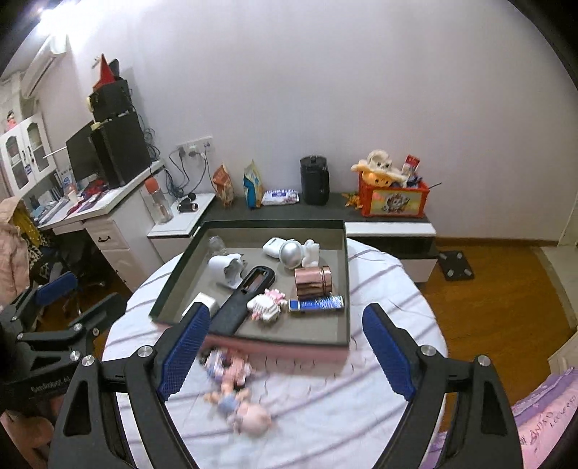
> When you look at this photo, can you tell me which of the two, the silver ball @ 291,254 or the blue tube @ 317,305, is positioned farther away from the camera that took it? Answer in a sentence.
Of the silver ball @ 291,254 and the blue tube @ 317,305, the more remote from the camera is the silver ball.
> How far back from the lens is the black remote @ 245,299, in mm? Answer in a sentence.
The depth of the black remote @ 245,299 is 329 mm.
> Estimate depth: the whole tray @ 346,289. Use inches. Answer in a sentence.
From where the picture was taken, the whole tray @ 346,289 is about 11.4 in away.
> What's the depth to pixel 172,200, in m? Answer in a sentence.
From the lens, pixel 172,200 is about 1.248 m away.
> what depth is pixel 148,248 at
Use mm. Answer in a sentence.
Pixel 148,248 lies at roughly 1075 mm from the camera.
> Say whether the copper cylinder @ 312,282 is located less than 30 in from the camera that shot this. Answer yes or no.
Yes.
